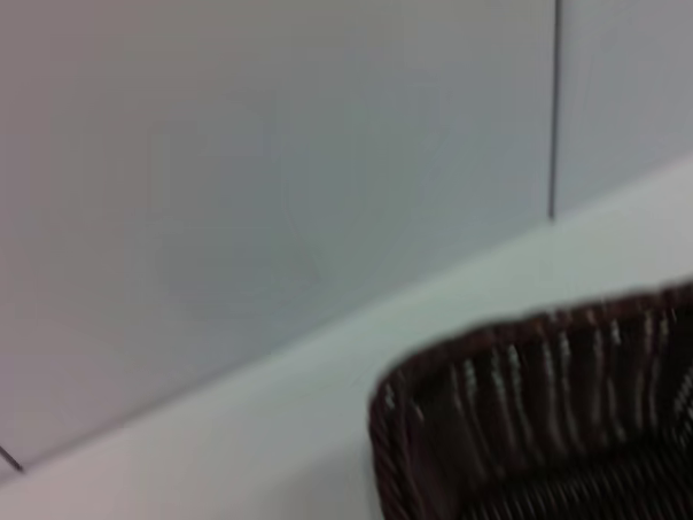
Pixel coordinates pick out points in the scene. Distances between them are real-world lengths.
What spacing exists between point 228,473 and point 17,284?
0.661ft

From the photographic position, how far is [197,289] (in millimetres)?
487

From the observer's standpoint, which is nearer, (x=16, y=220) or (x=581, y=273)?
(x=16, y=220)

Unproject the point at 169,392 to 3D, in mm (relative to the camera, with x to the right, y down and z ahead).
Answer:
(-139, 104, 548)

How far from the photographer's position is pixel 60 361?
472 millimetres

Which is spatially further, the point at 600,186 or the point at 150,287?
the point at 600,186

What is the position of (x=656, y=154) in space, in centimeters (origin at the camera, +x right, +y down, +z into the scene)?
(27.4, -9.3, 62.8)

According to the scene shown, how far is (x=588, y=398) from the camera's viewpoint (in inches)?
18.52

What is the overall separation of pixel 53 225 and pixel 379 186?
218 millimetres

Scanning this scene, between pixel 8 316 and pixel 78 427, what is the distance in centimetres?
13.3

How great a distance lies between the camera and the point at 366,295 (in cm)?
57.7

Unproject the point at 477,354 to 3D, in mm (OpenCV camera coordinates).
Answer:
(82, 59, 438)

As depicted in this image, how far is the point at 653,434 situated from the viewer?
0.478 m

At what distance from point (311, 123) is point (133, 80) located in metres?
0.114

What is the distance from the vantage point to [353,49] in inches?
16.44

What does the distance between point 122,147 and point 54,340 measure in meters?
0.150

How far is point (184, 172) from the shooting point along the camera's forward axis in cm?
41.9

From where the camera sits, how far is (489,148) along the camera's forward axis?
1.730 ft

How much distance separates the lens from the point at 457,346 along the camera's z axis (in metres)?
0.438

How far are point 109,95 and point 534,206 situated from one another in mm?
366
